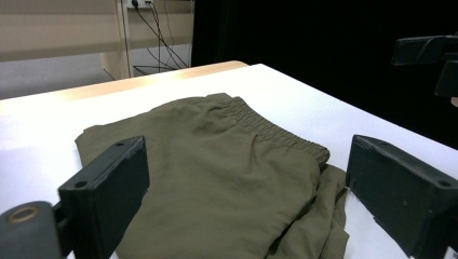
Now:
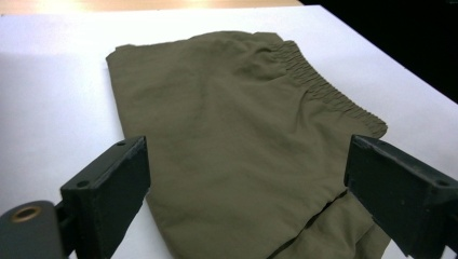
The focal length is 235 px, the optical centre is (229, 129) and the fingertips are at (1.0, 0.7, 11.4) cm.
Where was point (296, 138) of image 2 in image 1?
[252, 177]
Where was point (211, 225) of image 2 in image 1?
out of view
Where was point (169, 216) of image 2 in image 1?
out of view
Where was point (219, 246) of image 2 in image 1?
out of view
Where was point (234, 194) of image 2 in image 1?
[202, 237]
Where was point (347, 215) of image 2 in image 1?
[304, 233]
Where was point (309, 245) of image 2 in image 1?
out of view
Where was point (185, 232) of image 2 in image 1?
out of view
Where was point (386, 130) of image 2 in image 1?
[329, 153]
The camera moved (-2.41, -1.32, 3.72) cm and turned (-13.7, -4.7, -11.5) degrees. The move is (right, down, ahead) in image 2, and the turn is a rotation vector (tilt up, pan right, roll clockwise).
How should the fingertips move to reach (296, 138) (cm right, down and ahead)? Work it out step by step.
In image 1: (252, 177)
Lens distortion: small
Without the rotation = (252, 177) rotated by (13.7, 4.7, 11.5) degrees = (267, 126)
Shift in x = 267 - 296 = -29 px
Pixels from centre = 267 - 229 = 38 px
Depth = (focal length * move right - pixels from centre * move ahead) / shift = (235 * (-2.41) - 38 * 3.72) / (-29) = (-566.35 - 141.36) / (-29) = -707.71 / (-29) = 24.4 cm
Right of the camera = (x - centre x) * depth / focal length = (296 - 229) * 24.4 / 235 = 7.0 cm
Down from the camera = (y - centre y) * depth / focal length = (138 - 129) * 24.4 / 235 = 0.9 cm
From the fingertips = (right, down, depth) - fingertips = (7.0, 0.9, 24.4) - (1.0, 0.7, 11.4) = (6.0, 0.2, 13.0) cm
Between the fingers? no
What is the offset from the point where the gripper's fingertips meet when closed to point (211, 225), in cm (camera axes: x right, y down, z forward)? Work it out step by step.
In image 1: out of view, so can't triangulate
Estimated depth ~ 16.9 cm
Right of the camera = (x - centre x) * depth / focal length = (211 - 229) * 16.9 / 235 = -1.3 cm
Down from the camera = (y - centre y) * depth / focal length = (225 - 129) * 16.9 / 235 = 6.9 cm
From the fingertips = (right, down, depth) - fingertips = (-1.3, 6.9, 16.9) - (1.0, 0.7, 11.4) = (-2.3, 6.2, 5.5) cm
Between the fingers? no
